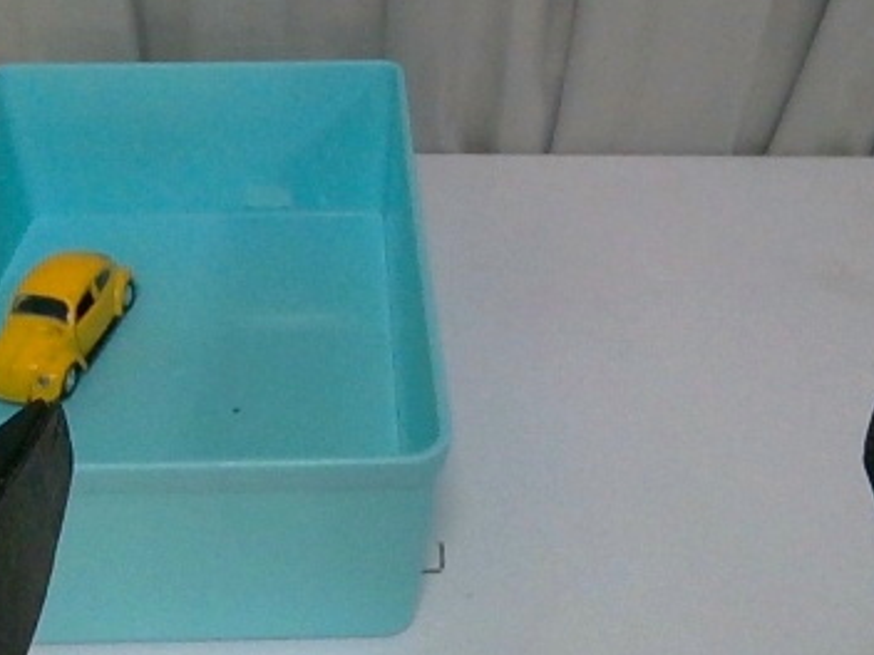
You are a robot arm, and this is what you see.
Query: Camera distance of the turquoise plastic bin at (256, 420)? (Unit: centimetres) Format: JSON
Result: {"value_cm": 46.1}
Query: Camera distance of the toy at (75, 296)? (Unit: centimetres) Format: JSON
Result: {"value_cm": 47.4}
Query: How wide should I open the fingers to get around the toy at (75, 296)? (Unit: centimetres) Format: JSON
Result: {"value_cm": 4.3}
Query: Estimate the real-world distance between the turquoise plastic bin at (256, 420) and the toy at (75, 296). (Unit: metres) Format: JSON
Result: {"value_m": 0.106}
